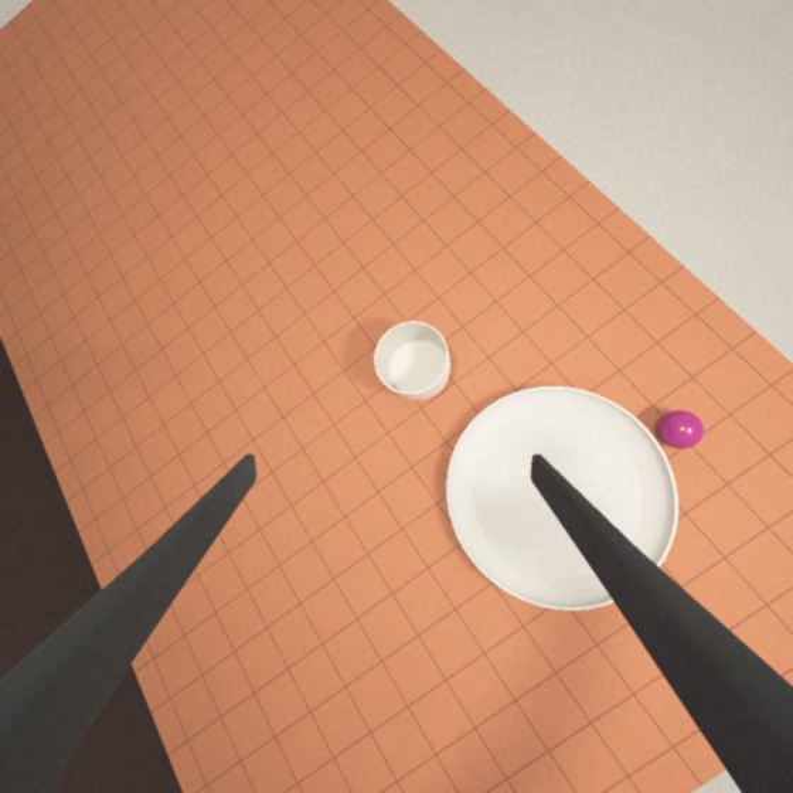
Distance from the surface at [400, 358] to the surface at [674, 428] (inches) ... 12.9 inches
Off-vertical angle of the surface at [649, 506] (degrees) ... 69°
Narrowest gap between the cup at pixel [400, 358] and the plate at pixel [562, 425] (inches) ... 2.2 inches
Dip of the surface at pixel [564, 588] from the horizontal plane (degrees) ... 24°
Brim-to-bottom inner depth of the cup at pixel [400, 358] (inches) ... 2.3 inches
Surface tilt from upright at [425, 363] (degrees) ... 90°
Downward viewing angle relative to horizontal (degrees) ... 74°
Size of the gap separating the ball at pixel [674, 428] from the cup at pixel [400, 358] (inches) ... 9.5 inches
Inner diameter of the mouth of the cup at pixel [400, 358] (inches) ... 3.4 inches
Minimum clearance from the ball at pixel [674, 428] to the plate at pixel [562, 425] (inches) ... 0.2 inches
